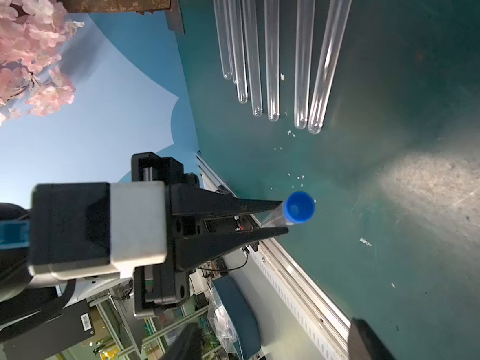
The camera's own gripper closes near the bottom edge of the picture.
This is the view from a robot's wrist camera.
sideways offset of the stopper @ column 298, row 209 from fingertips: Right: 0.7 inches.
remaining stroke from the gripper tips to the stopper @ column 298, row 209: 3.6 inches.
